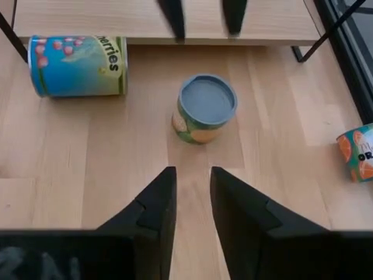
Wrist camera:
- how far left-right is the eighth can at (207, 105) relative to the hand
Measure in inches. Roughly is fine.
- 1 inch right
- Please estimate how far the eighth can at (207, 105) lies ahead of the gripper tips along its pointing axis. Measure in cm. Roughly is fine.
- Approx. 17 centimetres
